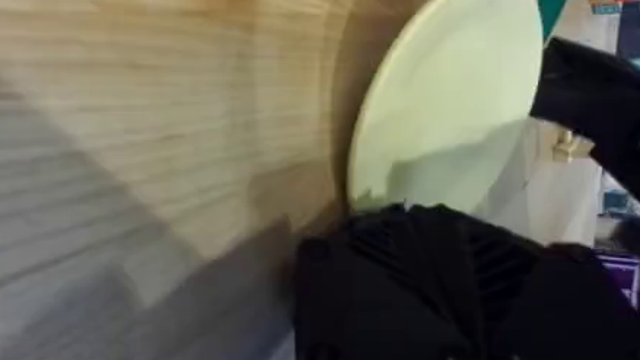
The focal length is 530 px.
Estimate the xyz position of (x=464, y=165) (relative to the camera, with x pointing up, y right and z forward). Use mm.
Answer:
(6, 57, 217)

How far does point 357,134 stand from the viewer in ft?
0.603

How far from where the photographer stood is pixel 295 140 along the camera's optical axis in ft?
0.532

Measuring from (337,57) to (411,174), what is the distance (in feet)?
0.178

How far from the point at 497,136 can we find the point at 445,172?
0.094 feet

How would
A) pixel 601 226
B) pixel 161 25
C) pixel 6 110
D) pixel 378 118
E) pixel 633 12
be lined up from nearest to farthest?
pixel 6 110
pixel 161 25
pixel 378 118
pixel 633 12
pixel 601 226

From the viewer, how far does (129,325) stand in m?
0.115

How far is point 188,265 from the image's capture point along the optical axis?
12.9 cm

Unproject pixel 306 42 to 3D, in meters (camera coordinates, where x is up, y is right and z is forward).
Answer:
(0.042, -0.004, 0.161)

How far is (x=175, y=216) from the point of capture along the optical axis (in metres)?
0.123

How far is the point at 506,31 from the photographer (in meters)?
0.202

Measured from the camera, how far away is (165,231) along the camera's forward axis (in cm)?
12.1

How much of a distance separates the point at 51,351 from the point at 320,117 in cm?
10.4

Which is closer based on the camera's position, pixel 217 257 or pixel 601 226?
pixel 217 257

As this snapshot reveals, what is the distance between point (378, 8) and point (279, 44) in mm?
64

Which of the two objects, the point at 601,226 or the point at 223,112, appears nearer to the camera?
the point at 223,112

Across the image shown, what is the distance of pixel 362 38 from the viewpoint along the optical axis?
7.44 inches
